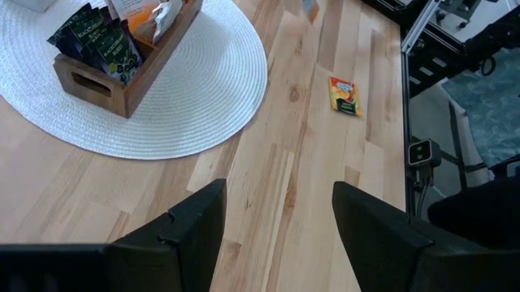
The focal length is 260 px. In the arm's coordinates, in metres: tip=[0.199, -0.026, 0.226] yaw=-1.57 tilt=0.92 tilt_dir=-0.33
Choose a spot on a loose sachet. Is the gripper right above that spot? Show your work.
Loose sachet: pixel (344, 95)
Going straight down, the gripper lands at: (191, 256)
Offset right in the image ≈ 0.251 m
Offset up in the image ≈ 0.300 m
Image right, in the arm's axes = (cos(yaw), sin(yaw)) = (cos(-1.57), sin(-1.57)) = (0.001, -1.000)
Image up, in the arm's axes = (-sin(yaw), cos(yaw)) = (1.000, 0.001)
Move = offset right * image right + offset up * image up = 0.251 * (0.001, -1.000) + 0.300 * (1.000, 0.001) = (0.300, -0.251) m
New position = tip + move = (0.199, -0.026) + (0.300, -0.251) = (0.499, -0.277) m
Length of the move = sqrt(0.300^2 + (-0.251)^2) = 0.391 m
Lined up (within 0.02 m)? 0.391 >= 0.02, so no
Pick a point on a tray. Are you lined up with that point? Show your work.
Tray: pixel (138, 79)
Going straight down, the gripper lands at: (191, 256)
Offset right in the image ≈ -0.095 m
Offset up in the image ≈ 0.183 m
Image right, in the arm's axes = (cos(yaw), sin(yaw)) = (cos(-1.57), sin(-1.57)) = (0.001, -1.000)
Image up, in the arm's axes = (-sin(yaw), cos(yaw)) = (1.000, 0.001)
Move = offset right * image right + offset up * image up = -0.095 * (0.001, -1.000) + 0.183 * (1.000, 0.001) = (0.183, 0.095) m
New position = tip + move = (0.199, -0.026) + (0.183, 0.095) = (0.382, 0.069) m
Length of the move = sqrt(0.183^2 + 0.095^2) = 0.206 m
Lined up (within 0.02 m)? 0.206 >= 0.02, so no
